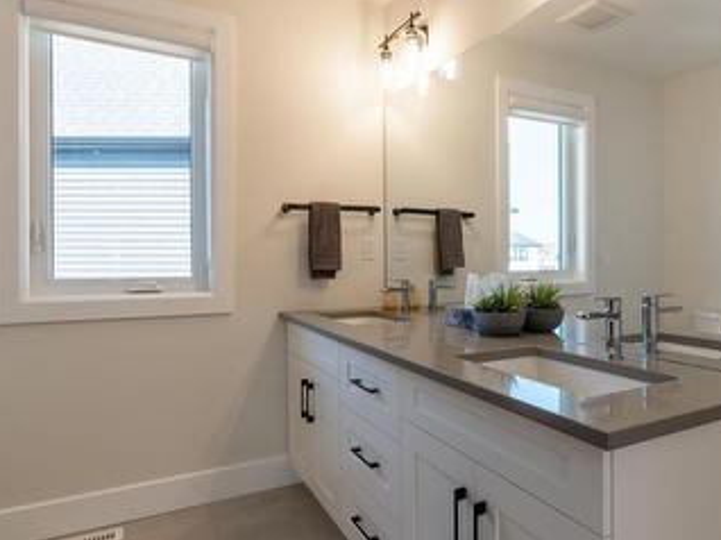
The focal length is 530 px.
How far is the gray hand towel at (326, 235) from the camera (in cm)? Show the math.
Edges: (324, 201), (324, 279)
Real size ≈ 37.2 cm
Size in pixels = 279 - 201 = 78 px
Distance from the camera = focal length * real size / size in pixels = 530 * 37.2 / 78 = 252.8 cm
